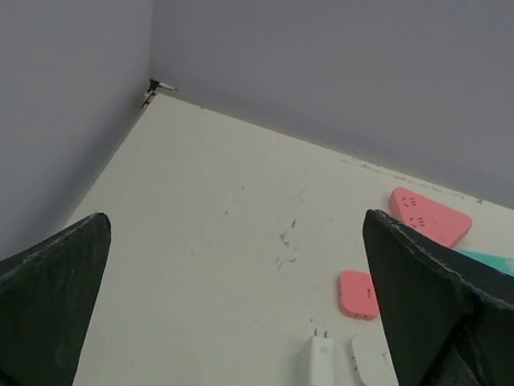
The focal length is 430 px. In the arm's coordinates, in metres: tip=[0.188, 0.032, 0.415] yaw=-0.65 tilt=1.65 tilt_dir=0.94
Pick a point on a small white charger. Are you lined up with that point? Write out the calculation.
Small white charger: at (315, 378)
Going straight down, the gripper lands: below the image
Offset right in the image ≈ 0.152 m
Offset up in the image ≈ 0.071 m
Image right, in the arm's axes = (cos(yaw), sin(yaw)) = (cos(-0.65), sin(-0.65)) = (0.796, -0.605)
Image up, in the arm's axes = (-sin(yaw), cos(yaw)) = (0.605, 0.796)
Move = offset right · image right + offset up · image up = 0.152 · (0.796, -0.605) + 0.071 · (0.605, 0.796) = (0.164, -0.035) m
Goal = tip + move = (0.188, 0.032) + (0.164, -0.035) = (0.352, -0.003) m
Length of the move = √(0.164² + (-0.035)²) = 0.168 m
Lined up (within 0.02 m)? 0.168 ≥ 0.02, so no
